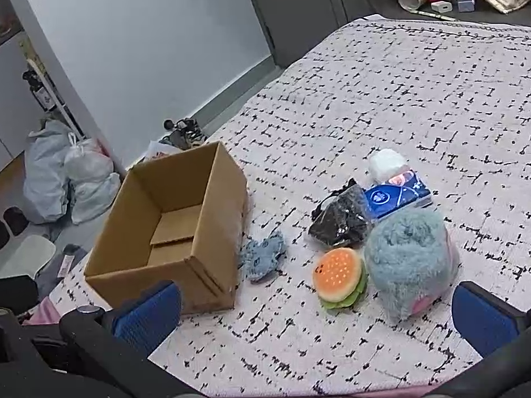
Q1. If you scanned the image starting at its right edge, which would you reach last, the white roll at (386, 165) or the small blue plush at (263, 256)?
A1. The small blue plush.

Q2. After rotating the frame by 180°, which direction from the white roll at (386, 165), left or right, would you look to find the small blue plush at (263, 256)?
A2. Right.

Q3. Is the blue tissue pack at (398, 197)'s pixel x-coordinate greater than half the image width?
A3. Yes.

Q4. To set a sponge in the opposite half of the image from the blue tissue pack at (398, 197), should the robot put it in the left or right half?
A4. Left.

